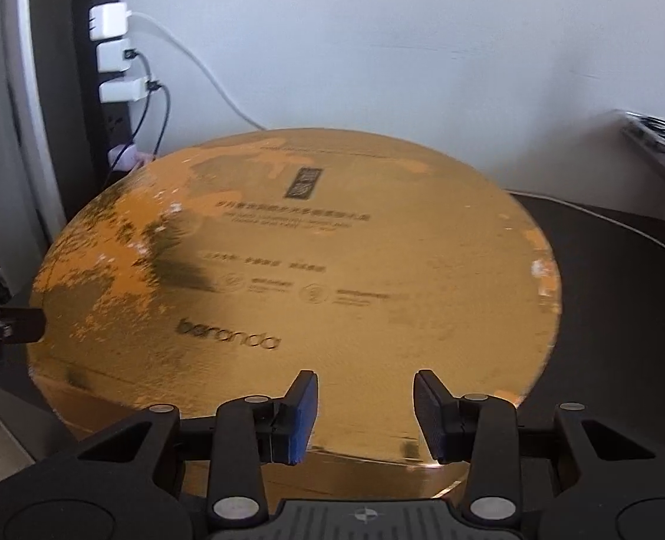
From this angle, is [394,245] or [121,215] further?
[121,215]

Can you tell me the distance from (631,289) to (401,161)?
28.7 cm

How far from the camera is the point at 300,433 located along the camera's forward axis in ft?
0.330

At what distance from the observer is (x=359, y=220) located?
0.295m

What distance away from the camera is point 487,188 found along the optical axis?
0.329 m

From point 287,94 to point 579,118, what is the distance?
0.403 metres

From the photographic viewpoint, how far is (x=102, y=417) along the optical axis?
202mm

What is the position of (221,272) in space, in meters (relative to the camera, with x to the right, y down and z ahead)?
(-0.066, 0.001, 0.257)

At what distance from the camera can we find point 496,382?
191mm

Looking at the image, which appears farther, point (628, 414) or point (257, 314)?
point (628, 414)

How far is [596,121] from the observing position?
1.596ft

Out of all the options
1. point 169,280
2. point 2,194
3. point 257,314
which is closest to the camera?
point 257,314

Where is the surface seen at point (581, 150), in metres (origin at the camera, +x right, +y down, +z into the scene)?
(0.338, -0.167, 0.515)

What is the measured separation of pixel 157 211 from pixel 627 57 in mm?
574

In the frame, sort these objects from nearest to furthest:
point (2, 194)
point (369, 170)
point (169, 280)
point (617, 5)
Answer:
point (169, 280) → point (369, 170) → point (617, 5) → point (2, 194)

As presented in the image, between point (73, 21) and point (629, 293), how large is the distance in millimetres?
766

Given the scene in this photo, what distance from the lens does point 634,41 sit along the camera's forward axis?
1.344ft

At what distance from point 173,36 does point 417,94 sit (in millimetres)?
368

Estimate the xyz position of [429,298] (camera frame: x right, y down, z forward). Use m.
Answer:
(0.053, 0.015, 0.236)

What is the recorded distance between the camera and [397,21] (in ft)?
1.600

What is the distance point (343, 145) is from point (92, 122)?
1.320 feet

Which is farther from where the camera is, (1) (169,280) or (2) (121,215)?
(2) (121,215)

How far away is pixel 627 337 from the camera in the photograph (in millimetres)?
333
